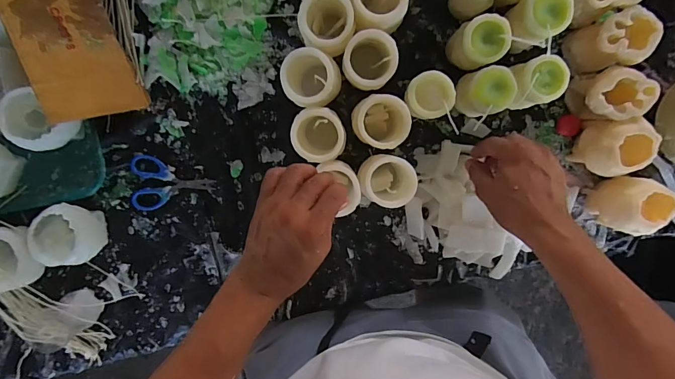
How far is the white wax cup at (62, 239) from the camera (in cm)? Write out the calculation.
Edges: (26, 234), (108, 234)
Actual span across the view ≈ 10.8 cm
Apparent span = 108 − 26 = 82 px
Focal length ≈ 400 px
Distance = focal length × actual span / apparent span = 400 × 10.8 / 82 = 52.7 cm
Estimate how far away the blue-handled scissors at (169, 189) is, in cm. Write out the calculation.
Edges: (135, 190), (215, 189)
Actual span across the view ≈ 11.2 cm
Apparent span = √((215 − 135)² + (190 − 189)²) = 80 px
Distance = focal length × actual span / apparent span = 400 × 11.2 / 80 = 56.0 cm
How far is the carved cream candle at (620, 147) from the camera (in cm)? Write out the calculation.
Edges: (571, 151), (660, 145)
Actual span across the view ≈ 11.6 cm
Apparent span = √((660 − 571)² + (151 − 145)²) = 89 px
Distance = focal length × actual span / apparent span = 400 × 11.6 / 89 = 52.1 cm
